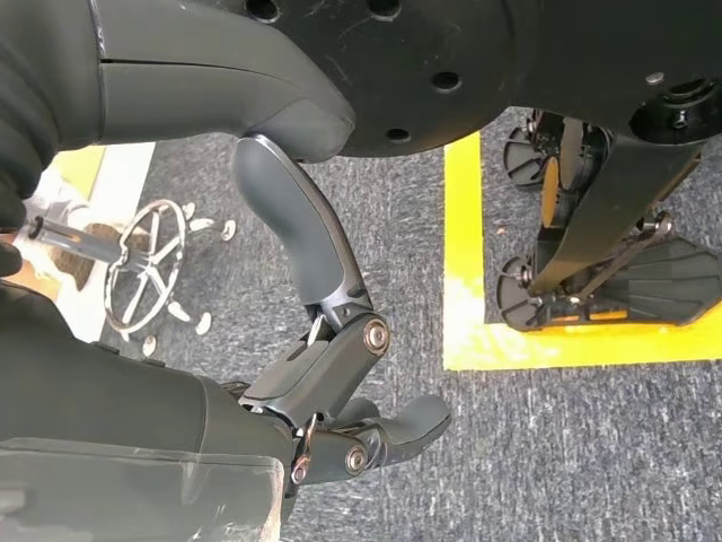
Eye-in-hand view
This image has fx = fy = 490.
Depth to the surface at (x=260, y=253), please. 108.6 centimetres
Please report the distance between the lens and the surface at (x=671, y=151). 27.8 centimetres
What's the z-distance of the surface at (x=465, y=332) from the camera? 72.9 centimetres
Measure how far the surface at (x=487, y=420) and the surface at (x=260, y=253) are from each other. 62.8 centimetres
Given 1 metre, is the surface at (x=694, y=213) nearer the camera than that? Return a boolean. true
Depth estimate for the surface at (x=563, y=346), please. 63.8 centimetres
